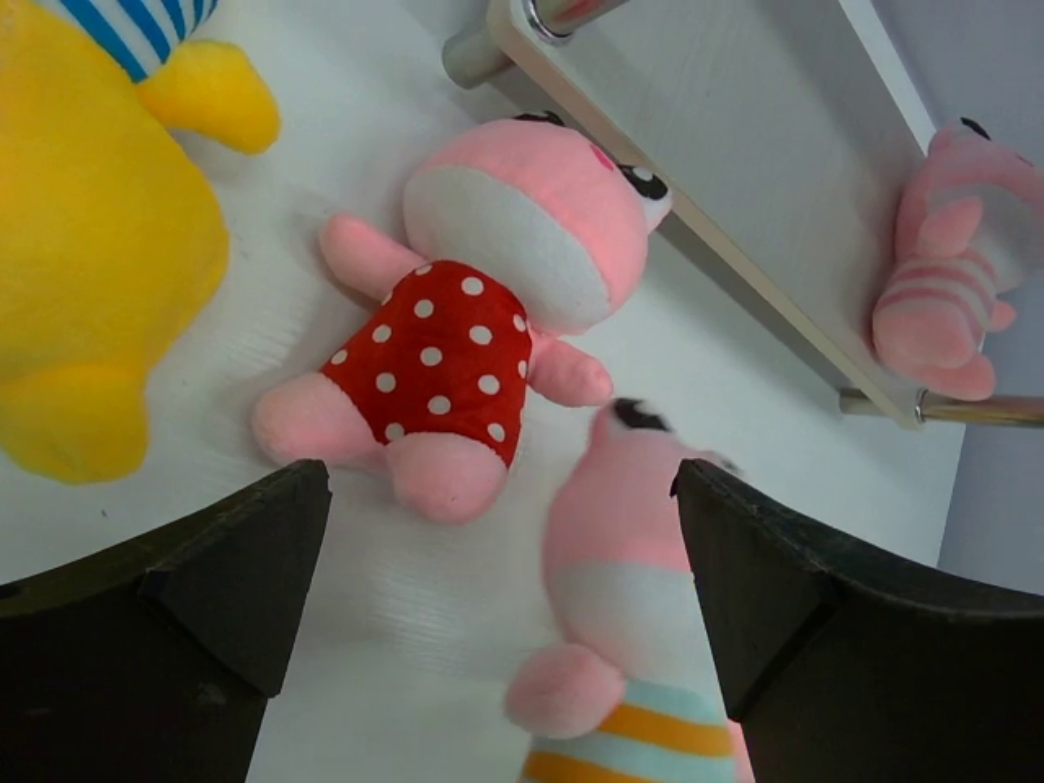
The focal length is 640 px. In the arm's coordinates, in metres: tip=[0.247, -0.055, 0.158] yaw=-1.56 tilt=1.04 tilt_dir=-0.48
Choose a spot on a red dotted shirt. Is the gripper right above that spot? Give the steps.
Red dotted shirt: at (436, 362)
Spot straight below the gripper: (322, 438)
Error right in the image ≈ 0.037 m
Error up in the image ≈ 0.029 m
Image right, in the arm's axes = (cos(yaw), sin(yaw)) = (cos(-1.56), sin(-1.56)) = (0.011, -1.000)
Image up, in the arm's axes = (-sin(yaw), cos(yaw)) = (1.000, 0.011)
Move = error right × image right + error up × image up = 0.037 × (0.011, -1.000) + 0.029 × (1.000, 0.011) = (0.029, -0.037) m
Goal = tip + move = (0.247, -0.055) + (0.029, -0.037) = (0.276, -0.092) m
Length of the move = √(0.029² + (-0.037)²) = 0.047 m
Lined up (within 0.02 m)? 0.047 ≥ 0.02, so no
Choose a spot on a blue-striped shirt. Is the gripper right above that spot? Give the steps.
Blue-striped shirt: at (139, 31)
Spot straight below the gripper: (322, 438)
Error right in the image ≈ -0.061 m
Error up in the image ≈ 0.116 m
Image right, in the arm's axes = (cos(yaw), sin(yaw)) = (cos(-1.56), sin(-1.56)) = (0.011, -1.000)
Image up, in the arm's axes = (-sin(yaw), cos(yaw)) = (1.000, 0.011)
Move = error right × image right + error up × image up = -0.061 × (0.011, -1.000) + 0.116 × (1.000, 0.011) = (0.115, 0.062) m
Goal = tip + move = (0.247, -0.055) + (0.115, 0.062) = (0.362, 0.007) m
Length of the move = √(0.115² + 0.062²) = 0.131 m
Lined up (within 0.02 m)? 0.131 ≥ 0.02, so no
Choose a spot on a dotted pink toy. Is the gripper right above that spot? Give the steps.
Dotted pink toy: at (527, 227)
Spot straight below the gripper: (322, 438)
Error right in the image ≈ 0.064 m
Error up in the image ≈ 0.079 m
Image right, in the arm's axes = (cos(yaw), sin(yaw)) = (cos(-1.56), sin(-1.56)) = (0.011, -1.000)
Image up, in the arm's axes = (-sin(yaw), cos(yaw)) = (1.000, 0.011)
Move = error right × image right + error up × image up = 0.064 × (0.011, -1.000) + 0.079 × (1.000, 0.011) = (0.080, -0.063) m
Goal = tip + move = (0.247, -0.055) + (0.080, -0.063) = (0.327, -0.118) m
Length of the move = √(0.080² + (-0.063)²) = 0.102 m
Lined up (within 0.02 m)? 0.102 ≥ 0.02, so no
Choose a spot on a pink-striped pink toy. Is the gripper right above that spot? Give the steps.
Pink-striped pink toy: at (969, 224)
Spot straight below the gripper: (322, 438)
Error right in the image ≈ 0.401 m
Error up in the image ≈ 0.123 m
Image right, in the arm's axes = (cos(yaw), sin(yaw)) = (cos(-1.56), sin(-1.56)) = (0.011, -1.000)
Image up, in the arm's axes = (-sin(yaw), cos(yaw)) = (1.000, 0.011)
Move = error right × image right + error up × image up = 0.401 × (0.011, -1.000) + 0.123 × (1.000, 0.011) = (0.127, -0.400) m
Goal = tip + move = (0.247, -0.055) + (0.127, -0.400) = (0.374, -0.455) m
Length of the move = √(0.127² + (-0.400)²) = 0.420 m
Lined up (within 0.02 m)? 0.420 ≥ 0.02, so no
